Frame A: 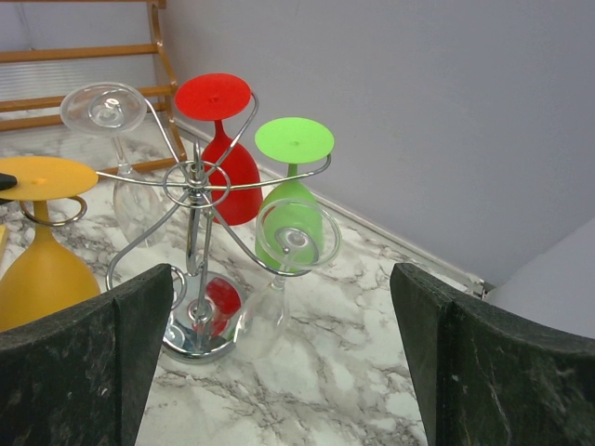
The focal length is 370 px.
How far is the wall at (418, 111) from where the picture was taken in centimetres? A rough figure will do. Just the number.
56
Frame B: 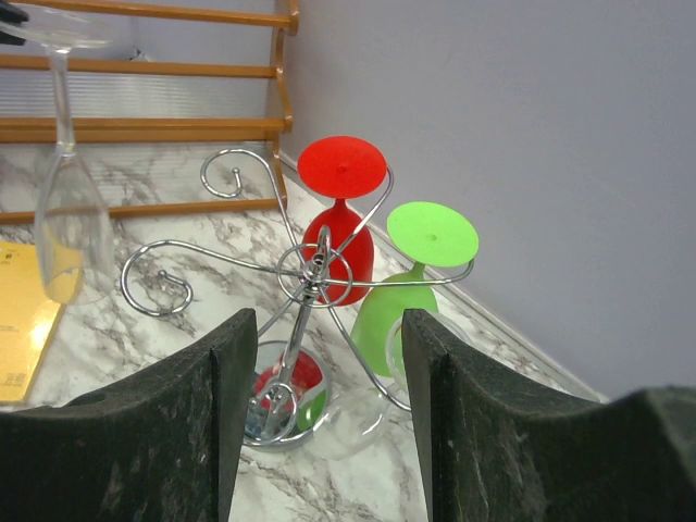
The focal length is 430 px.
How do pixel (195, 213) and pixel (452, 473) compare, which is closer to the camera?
pixel (452, 473)
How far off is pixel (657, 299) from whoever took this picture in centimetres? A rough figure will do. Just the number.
55
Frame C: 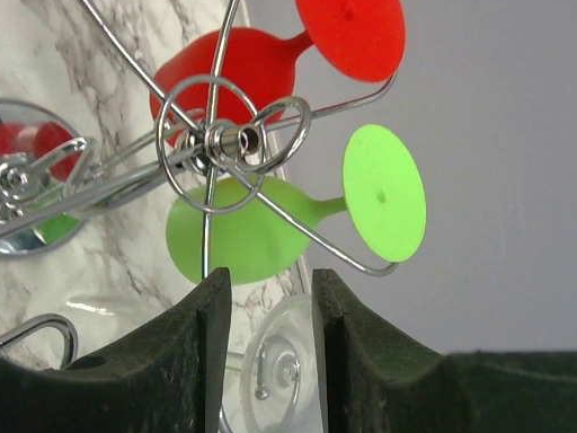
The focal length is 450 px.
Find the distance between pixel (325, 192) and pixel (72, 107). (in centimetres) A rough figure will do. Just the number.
33
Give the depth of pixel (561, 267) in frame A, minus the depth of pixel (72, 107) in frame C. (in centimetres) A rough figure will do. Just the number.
12
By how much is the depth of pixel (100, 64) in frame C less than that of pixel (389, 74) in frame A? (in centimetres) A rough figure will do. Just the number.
7
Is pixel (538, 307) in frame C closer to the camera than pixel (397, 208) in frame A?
Yes.
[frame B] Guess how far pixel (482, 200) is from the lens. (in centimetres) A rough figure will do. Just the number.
62
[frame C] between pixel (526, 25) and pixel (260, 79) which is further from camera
pixel (526, 25)
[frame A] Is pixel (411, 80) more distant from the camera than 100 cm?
No.
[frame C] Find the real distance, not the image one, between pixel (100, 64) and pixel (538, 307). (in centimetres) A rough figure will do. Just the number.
54
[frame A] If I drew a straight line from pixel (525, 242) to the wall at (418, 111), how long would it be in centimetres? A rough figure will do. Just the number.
31
